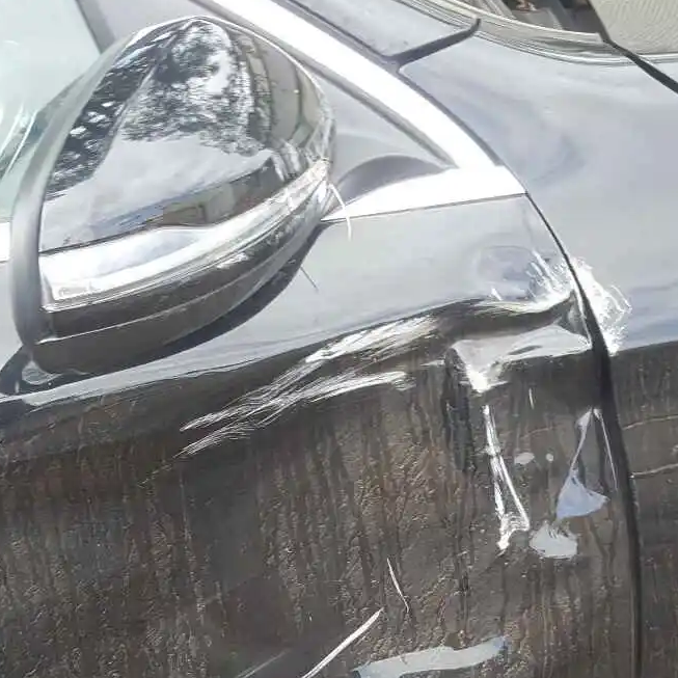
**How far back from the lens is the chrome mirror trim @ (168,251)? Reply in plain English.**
Roughly 876 mm from the viewpoint.

